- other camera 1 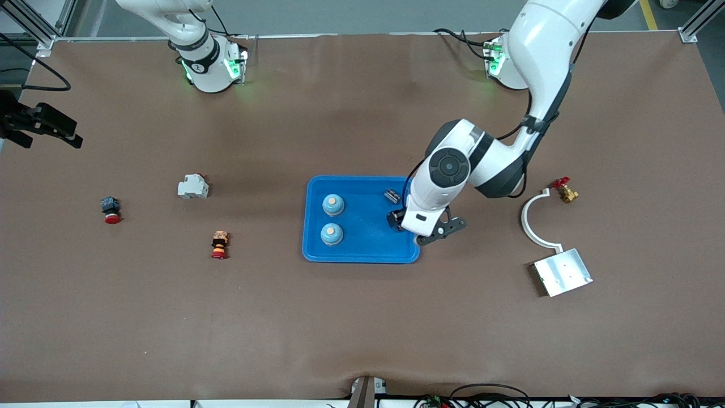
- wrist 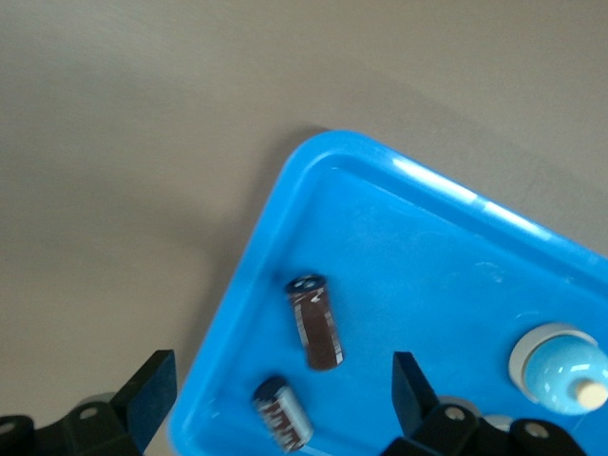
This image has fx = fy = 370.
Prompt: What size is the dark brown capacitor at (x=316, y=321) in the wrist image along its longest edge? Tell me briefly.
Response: around 2.6 in

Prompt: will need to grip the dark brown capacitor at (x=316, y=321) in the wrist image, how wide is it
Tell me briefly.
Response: 1.0 in wide.

